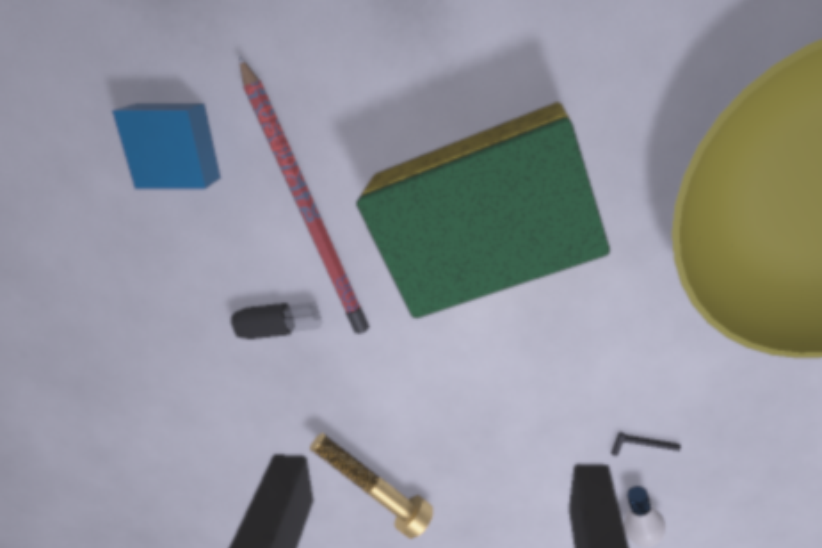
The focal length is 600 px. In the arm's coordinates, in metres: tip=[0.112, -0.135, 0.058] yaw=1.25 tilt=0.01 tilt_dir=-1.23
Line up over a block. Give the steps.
Block: at (168, 145)
Spot straight below the gripper: (463, 282)
Error right in the picture ≈ -0.121 m
Error up in the picture ≈ 0.048 m
Picture right, in the arm's axes = (cos(yaw), sin(yaw)) = (cos(1.25), sin(1.25)) = (0.315, 0.949)
Picture up, in the arm's axes = (-sin(yaw), cos(yaw)) = (-0.949, 0.315)
Move = error right · picture right + error up · picture up = -0.121 · (0.315, 0.949) + 0.048 · (-0.949, 0.315) = (-0.084, -0.100) m
New position = tip + move = (0.112, -0.135) + (-0.084, -0.100) = (0.028, -0.235) m
Distance to move = √((-0.084)² + (-0.100)²) = 0.131 m
Lined up already (within 0.02 m)? 0.131 ≥ 0.02, so no
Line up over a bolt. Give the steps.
Bolt: at (404, 507)
Spot straight below the gripper: (463, 282)
Error right in the picture ≈ -0.034 m
Error up in the picture ≈ -0.152 m
Picture right, in the arm's axes = (cos(yaw), sin(yaw)) = (cos(1.25), sin(1.25)) = (0.315, 0.949)
Picture up, in the arm's axes = (-sin(yaw), cos(yaw)) = (-0.949, 0.315)
Move = error right · picture right + error up · picture up = -0.034 · (0.315, 0.949) + (-0.152) · (-0.949, 0.315) = (0.134, -0.080) m
New position = tip + move = (0.112, -0.135) + (0.134, -0.080) = (0.246, -0.215) m
Distance to move = √(0.134² + (-0.080)²) = 0.156 m
Lined up already (within 0.02 m)? 0.156 ≥ 0.02, so no
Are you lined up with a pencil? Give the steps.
Pencil: at (301, 196)
Spot straight below the gripper: (463, 282)
Error right in the picture ≈ -0.071 m
Error up in the picture ≈ 0.025 m
Picture right, in the arm's axes = (cos(yaw), sin(yaw)) = (cos(1.25), sin(1.25)) = (0.315, 0.949)
Picture up, in the arm's axes = (-sin(yaw), cos(yaw)) = (-0.949, 0.315)
Move = error right · picture right + error up · picture up = -0.071 · (0.315, 0.949) + 0.025 · (-0.949, 0.315) = (-0.046, -0.060) m
New position = tip + move = (0.112, -0.135) + (-0.046, -0.060) = (0.066, -0.195) m
Distance to move = √((-0.046)² + (-0.060)²) = 0.076 m
Lined up (within 0.02 m)? 0.076 ≥ 0.02, so no
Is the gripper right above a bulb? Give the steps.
Bulb: at (643, 518)
Spot straight below the gripper: (463, 282)
Error right in the picture ≈ 0.099 m
Error up in the picture ≈ -0.151 m
Picture right, in the arm's axes = (cos(yaw), sin(yaw)) = (cos(1.25), sin(1.25)) = (0.315, 0.949)
Picture up, in the arm's axes = (-sin(yaw), cos(yaw)) = (-0.949, 0.315)
Move = error right · picture right + error up · picture up = 0.099 · (0.315, 0.949) + (-0.151) · (-0.949, 0.315) = (0.174, 0.046) m
New position = tip + move = (0.112, -0.135) + (0.174, 0.046) = (0.286, -0.089) m
Distance to move = √(0.174² + 0.046²) = 0.180 m
Lined up (within 0.02 m)? 0.180 ≥ 0.02, so no
